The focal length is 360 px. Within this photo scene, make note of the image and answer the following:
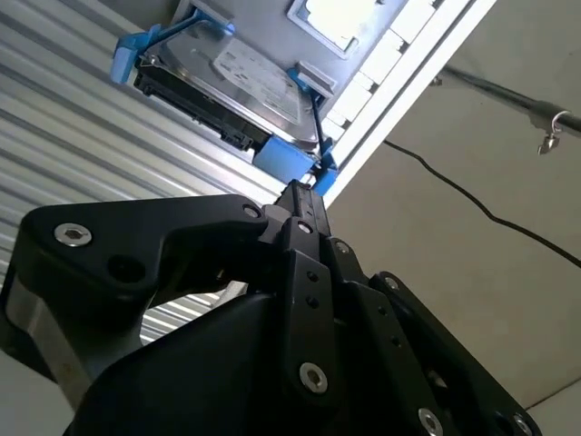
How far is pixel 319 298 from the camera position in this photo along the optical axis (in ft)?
0.288

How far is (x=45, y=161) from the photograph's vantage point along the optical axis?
0.352 meters

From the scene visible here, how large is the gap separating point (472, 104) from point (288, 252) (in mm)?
1318

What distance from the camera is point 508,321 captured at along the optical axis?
6.207 feet

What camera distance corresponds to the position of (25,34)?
0.294 m

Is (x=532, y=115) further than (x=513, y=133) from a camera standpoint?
No

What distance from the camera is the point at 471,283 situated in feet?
5.629

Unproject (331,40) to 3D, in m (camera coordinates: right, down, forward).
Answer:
(0.034, -0.141, 0.287)

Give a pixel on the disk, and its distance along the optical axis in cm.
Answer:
[237,82], 20.0 cm

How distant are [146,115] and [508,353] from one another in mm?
2400

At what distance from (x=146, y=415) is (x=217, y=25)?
0.911 feet

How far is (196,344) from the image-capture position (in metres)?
0.069

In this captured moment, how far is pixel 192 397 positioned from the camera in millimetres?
60

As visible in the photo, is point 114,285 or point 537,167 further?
point 537,167

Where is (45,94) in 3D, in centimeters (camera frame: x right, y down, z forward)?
(-21.7, -10.9, 31.8)

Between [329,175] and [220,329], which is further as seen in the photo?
[329,175]

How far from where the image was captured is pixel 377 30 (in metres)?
0.292

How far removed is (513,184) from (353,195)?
2.062 feet
